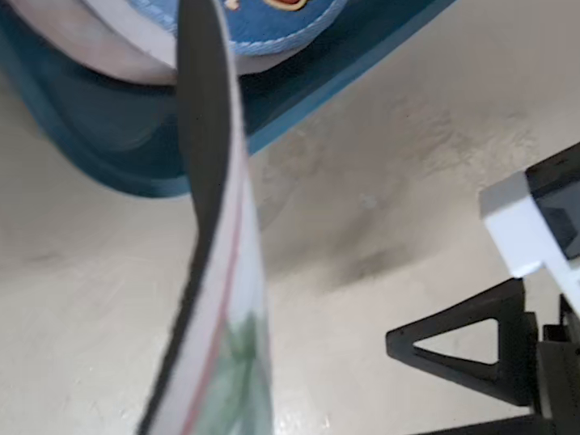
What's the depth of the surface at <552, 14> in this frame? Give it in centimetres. About 46.1 centimetres.
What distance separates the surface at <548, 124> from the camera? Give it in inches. About 18.0 inches.
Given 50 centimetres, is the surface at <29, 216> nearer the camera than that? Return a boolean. True
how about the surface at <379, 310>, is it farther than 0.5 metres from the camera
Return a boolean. False
